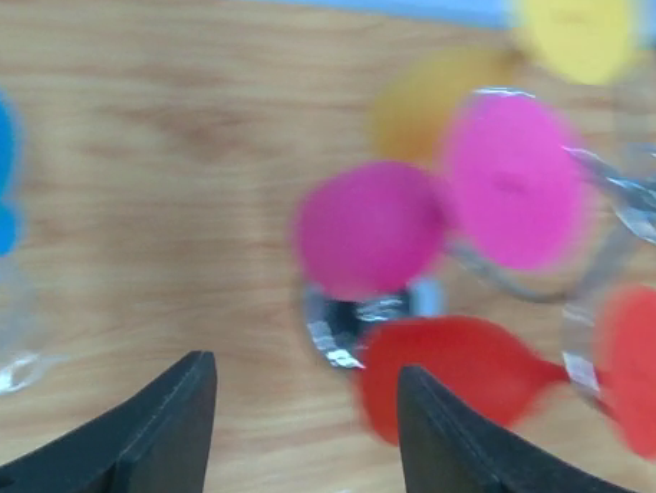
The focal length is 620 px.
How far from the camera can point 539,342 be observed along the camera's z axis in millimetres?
673

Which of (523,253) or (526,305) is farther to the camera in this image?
(526,305)

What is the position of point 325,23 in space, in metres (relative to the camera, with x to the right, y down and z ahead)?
(-0.004, -0.235, 0.672)

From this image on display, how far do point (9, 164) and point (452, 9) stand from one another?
57.2 centimetres

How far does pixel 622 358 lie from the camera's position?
26.1 centimetres

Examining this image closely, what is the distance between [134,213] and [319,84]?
0.24 m

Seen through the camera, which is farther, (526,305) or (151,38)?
(526,305)

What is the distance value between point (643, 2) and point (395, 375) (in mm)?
746

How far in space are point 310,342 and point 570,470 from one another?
1.606 feet

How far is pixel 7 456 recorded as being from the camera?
0.44 metres

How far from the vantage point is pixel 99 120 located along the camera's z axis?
0.54 m

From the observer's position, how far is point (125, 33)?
1.889ft

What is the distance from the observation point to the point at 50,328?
0.48m

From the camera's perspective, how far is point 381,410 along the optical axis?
0.36 m

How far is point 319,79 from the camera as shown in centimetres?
65.0

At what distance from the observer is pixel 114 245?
51.9 centimetres

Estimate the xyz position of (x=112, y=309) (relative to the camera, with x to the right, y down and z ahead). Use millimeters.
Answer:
(-179, 52, 504)

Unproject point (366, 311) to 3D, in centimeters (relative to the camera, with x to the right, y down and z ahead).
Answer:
(3.4, 5.9, 56.2)

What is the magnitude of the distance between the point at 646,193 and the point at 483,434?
0.921 ft

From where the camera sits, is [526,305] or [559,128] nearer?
[559,128]

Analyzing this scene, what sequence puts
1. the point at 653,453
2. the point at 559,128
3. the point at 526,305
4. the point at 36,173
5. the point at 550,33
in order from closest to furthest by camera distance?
the point at 653,453
the point at 559,128
the point at 550,33
the point at 36,173
the point at 526,305

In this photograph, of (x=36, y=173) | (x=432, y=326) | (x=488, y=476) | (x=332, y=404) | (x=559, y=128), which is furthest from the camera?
(x=332, y=404)

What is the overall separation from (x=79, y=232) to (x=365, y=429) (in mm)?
307
